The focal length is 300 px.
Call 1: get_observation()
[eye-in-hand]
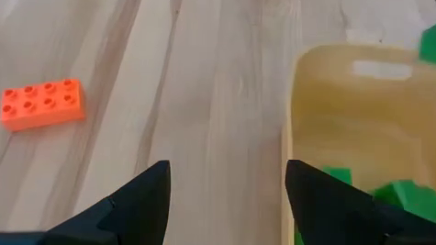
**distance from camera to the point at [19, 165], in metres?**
About 0.220 metres.

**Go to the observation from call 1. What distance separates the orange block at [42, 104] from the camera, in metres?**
About 0.227 metres.

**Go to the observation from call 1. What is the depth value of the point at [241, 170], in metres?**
About 0.233 metres.

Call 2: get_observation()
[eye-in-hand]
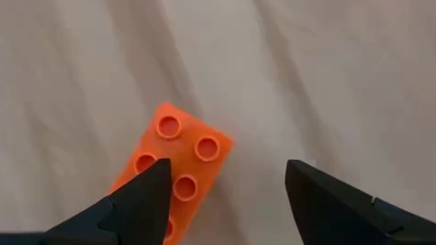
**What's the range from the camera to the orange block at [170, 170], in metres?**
About 0.100 metres.

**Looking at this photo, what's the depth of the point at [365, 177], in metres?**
About 0.108 metres.

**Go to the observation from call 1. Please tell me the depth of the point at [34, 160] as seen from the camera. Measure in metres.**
About 0.222 metres.

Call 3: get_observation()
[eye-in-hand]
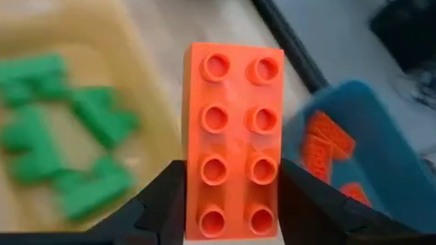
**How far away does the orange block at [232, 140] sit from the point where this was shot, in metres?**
About 0.096 metres.

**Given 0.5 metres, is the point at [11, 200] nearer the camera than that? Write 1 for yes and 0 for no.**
1

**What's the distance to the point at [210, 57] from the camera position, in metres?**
About 0.094 metres.

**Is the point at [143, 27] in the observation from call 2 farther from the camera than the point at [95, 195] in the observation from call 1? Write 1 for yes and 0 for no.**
0

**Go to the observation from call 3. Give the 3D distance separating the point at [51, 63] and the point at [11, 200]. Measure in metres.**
About 0.123 metres.

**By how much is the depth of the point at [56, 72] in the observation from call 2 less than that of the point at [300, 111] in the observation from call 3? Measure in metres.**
0.224 metres.

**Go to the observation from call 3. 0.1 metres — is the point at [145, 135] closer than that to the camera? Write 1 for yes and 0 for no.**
0

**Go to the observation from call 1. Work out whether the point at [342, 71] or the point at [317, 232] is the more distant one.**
The point at [342, 71].

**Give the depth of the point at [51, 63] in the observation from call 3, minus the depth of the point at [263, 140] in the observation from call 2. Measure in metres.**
0.155 metres.

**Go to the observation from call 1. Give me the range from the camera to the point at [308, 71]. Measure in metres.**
About 0.214 metres.

